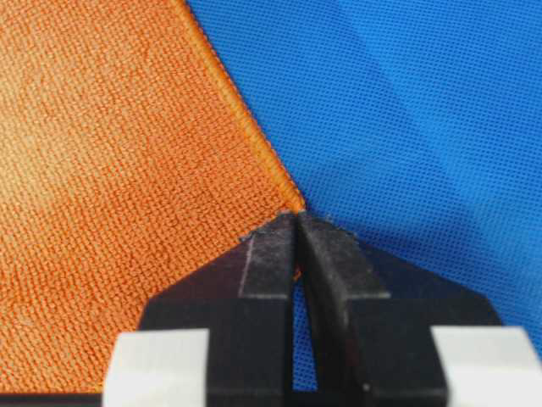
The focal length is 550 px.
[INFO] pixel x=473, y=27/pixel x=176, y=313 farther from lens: pixel x=473, y=27
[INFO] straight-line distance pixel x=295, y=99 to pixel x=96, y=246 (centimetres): 7
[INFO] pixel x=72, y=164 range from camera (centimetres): 16
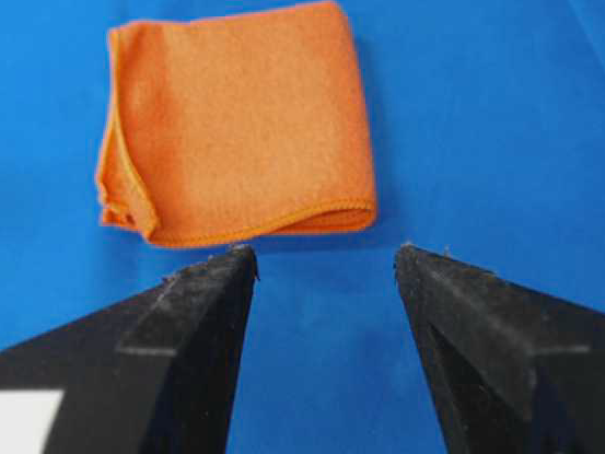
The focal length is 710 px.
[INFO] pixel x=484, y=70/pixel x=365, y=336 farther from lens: pixel x=484, y=70
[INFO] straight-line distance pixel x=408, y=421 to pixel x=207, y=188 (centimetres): 16
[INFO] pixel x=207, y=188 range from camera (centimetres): 37
